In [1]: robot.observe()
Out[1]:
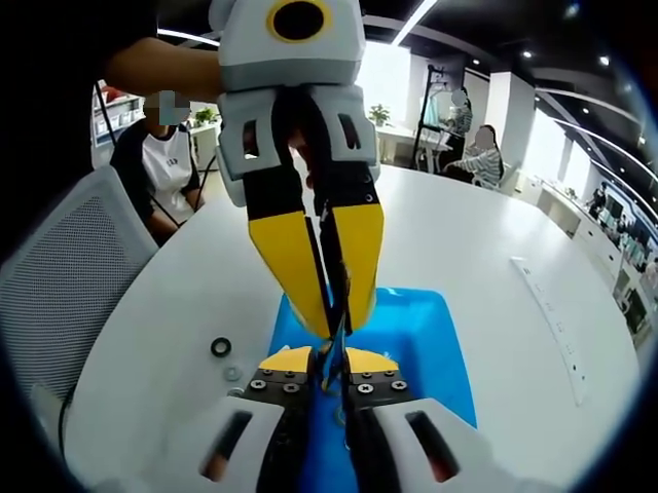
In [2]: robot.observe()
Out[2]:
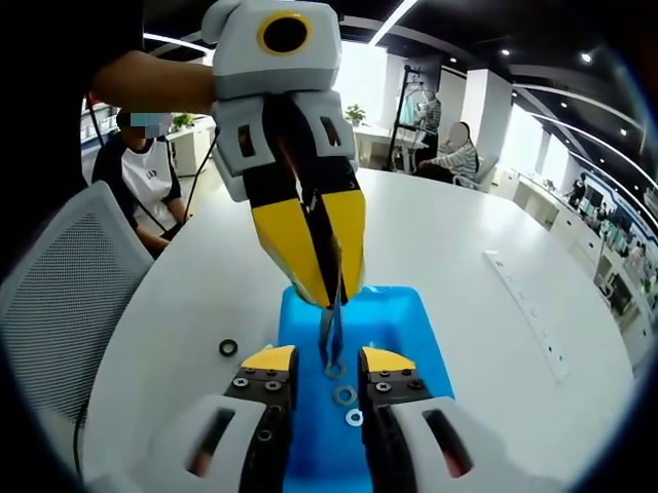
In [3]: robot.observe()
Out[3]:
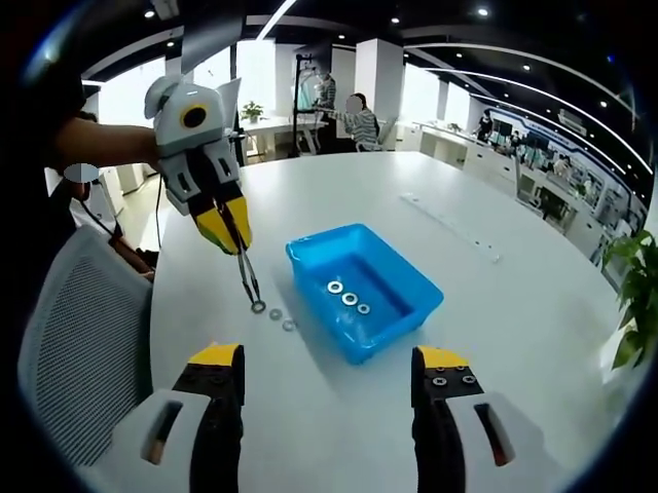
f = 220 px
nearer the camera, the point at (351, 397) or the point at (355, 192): the point at (351, 397)
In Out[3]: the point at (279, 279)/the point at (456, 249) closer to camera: the point at (279, 279)
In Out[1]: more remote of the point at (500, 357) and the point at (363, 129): the point at (500, 357)
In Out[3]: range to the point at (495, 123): 300.9 centimetres
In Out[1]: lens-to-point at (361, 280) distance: 7.7 centimetres
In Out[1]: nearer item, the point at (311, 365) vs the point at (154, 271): the point at (311, 365)
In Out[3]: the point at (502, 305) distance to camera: 25.6 centimetres
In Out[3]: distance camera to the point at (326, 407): 16.4 centimetres
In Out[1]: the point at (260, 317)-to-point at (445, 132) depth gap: 130.9 centimetres
